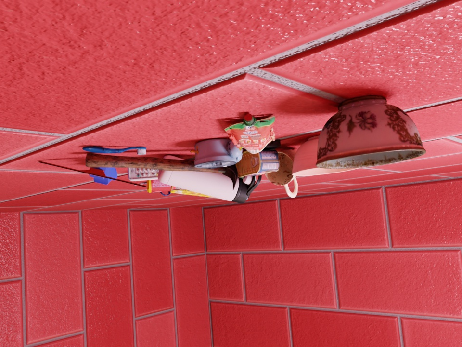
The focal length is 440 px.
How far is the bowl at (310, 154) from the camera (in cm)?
96.4
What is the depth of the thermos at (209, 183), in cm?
105.7
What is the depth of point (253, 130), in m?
0.752
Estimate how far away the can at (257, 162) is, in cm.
99.8
